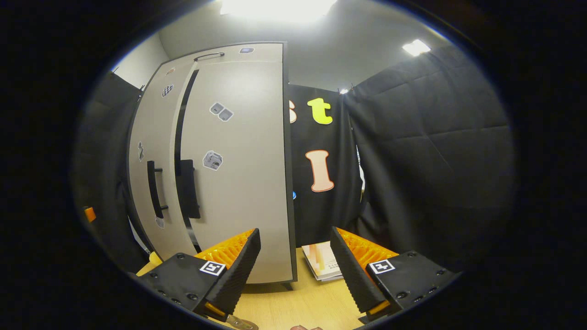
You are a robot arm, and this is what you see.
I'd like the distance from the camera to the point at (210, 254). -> 7.8 cm or so.
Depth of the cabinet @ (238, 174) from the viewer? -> Maybe 30.2 cm.
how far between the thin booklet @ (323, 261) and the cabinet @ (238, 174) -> The distance is about 57.5 cm.
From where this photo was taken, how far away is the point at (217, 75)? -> About 27.3 cm.
